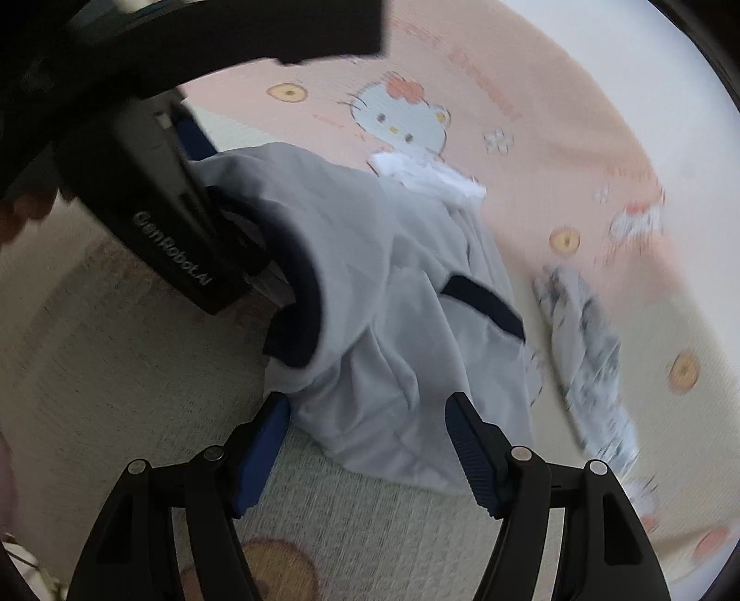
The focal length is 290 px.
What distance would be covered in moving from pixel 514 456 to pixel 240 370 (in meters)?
0.126

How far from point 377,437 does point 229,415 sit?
0.072m

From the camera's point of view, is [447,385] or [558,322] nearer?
[447,385]

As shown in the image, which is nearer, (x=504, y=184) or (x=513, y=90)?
(x=513, y=90)

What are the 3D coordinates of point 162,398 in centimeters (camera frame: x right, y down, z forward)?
(-9.3, 4.0, 10.2)

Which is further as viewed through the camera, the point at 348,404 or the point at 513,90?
the point at 513,90

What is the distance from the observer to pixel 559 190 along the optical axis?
1.437ft

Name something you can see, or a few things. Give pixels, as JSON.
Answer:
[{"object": "navy pocket band", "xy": [484, 308]}]

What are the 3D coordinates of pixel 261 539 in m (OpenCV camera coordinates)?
(-0.046, 0.101, 0.090)

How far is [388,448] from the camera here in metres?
0.130

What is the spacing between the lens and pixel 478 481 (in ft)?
0.254

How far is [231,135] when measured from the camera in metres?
0.245

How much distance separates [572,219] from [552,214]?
50 mm

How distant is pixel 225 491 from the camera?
6.1 centimetres

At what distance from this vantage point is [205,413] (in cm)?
11.0

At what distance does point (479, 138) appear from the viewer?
41.6cm

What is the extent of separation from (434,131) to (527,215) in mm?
251

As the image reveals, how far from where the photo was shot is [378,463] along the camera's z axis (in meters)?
0.130
